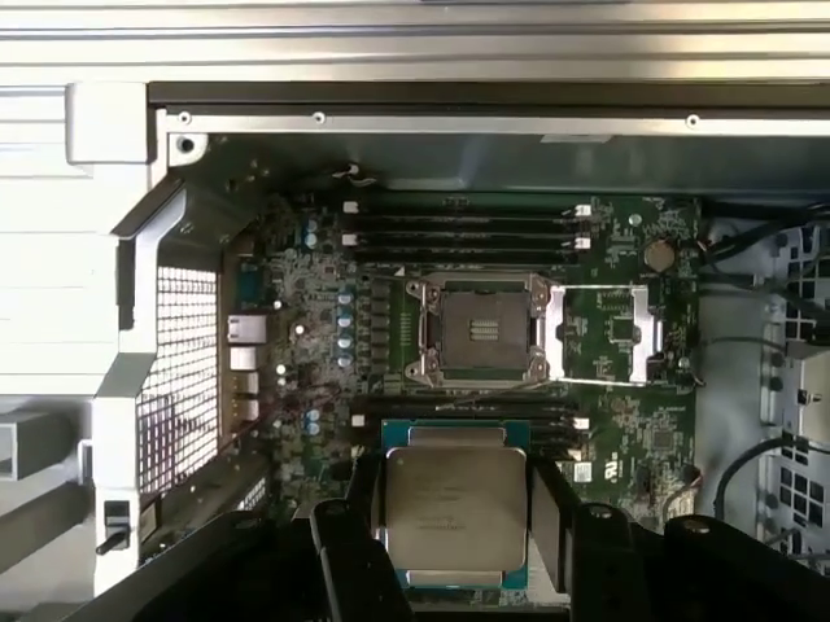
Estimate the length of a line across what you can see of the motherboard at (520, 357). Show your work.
Real span ≈ 28.3 cm
Opposite edges: (269, 350), (693, 362)
Span in pixels = √((693 − 269)² + (362 − 350)²) = 424 px
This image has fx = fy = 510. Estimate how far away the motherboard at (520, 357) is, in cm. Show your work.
Depth = focal length × real span ÷ span in pixels = 510 × 28.3 ÷ 424 = 34.0 cm
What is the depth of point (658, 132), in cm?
18.8
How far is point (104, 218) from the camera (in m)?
0.197
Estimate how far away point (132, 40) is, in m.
0.185
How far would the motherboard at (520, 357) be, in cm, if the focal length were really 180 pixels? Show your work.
Depth = focal length × real span ÷ span in pixels = 180 × 28.3 ÷ 424 = 12.0 cm
